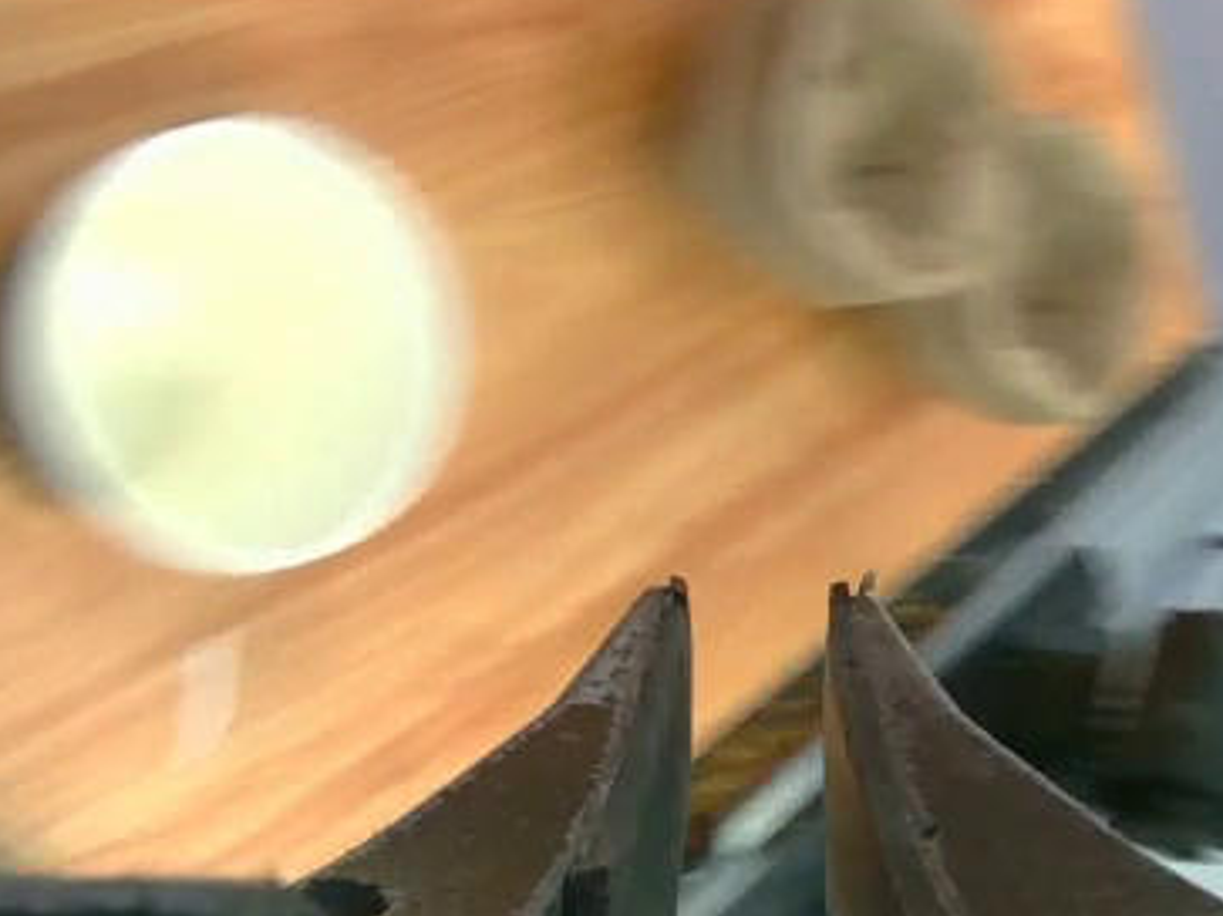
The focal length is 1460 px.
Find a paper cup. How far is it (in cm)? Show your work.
Pixel: (234, 314)
Edge pixels: (130, 146), (333, 552)
Span in pixels = √((333 - 130)² + (552 - 146)²) = 454 px
Real span ≈ 8.7 cm
Depth = focal length × real span / span in pixels = 1460 × 8.7 / 454 = 28.0 cm
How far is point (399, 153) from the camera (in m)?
0.433
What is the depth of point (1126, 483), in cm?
72.4
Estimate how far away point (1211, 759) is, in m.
0.520
